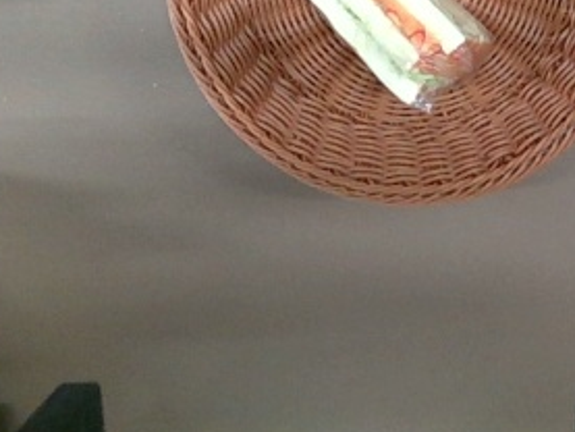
The spot at [507, 358] — depth? Give it in millimetres. Roughly is fine. 627
How far is the spot at [530, 331] away from the spot at [424, 256]? Give it in millimetres. Roughly is fine. 106
How far off is the spot at [538, 192] from whoever took this picture? Give it in millimetres. Roughly is fine. 566
How far is the spot at [175, 300] away from the spot at [216, 233]? Give it in millimetres. Roughly is fine. 65
How far from the camera would you say the spot at [32, 428] is? Give it in millimetres. Roughly is fine. 138
I'm wondering how far the spot at [538, 192] is from the spot at [507, 358]. Give it in millimetres. Roughly is fine. 143
In this picture, how far from the camera is the spot at [175, 300]? Give it in millimetres. Roughly is fine. 634
What is the distance between the camera and the spot at [216, 233]? Give it in millimetres. Roughly is fine. 607
